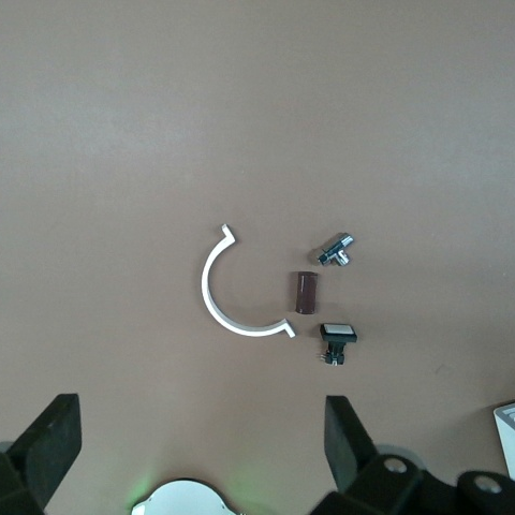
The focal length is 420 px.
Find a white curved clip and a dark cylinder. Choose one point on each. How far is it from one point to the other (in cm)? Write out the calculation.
White curved clip: at (283, 326), depth ≈ 63.7 cm
Dark cylinder: at (307, 279), depth ≈ 62.1 cm
Difference across the image ≈ 8.0 cm
Depth difference = 63.7 − 62.1 = 1.6 cm
Straight-line distance = √(difference across the image² + depth difference²) = √(8.0² + 1.6²) = 8.2 cm
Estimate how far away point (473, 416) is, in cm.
67.4
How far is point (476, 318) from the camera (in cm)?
64.5
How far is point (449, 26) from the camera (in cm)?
57.3
